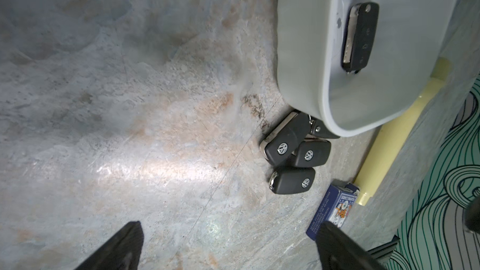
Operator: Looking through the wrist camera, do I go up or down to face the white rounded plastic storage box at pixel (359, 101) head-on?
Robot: up
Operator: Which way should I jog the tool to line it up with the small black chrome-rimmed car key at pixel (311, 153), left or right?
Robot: right
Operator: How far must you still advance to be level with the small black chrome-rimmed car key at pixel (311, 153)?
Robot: approximately 0.116m
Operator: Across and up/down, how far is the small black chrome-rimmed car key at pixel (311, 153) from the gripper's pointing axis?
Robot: right: 0.100m; down: 0.035m
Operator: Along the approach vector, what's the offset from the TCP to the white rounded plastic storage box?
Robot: approximately 0.119m
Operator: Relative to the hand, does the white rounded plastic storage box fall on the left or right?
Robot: right
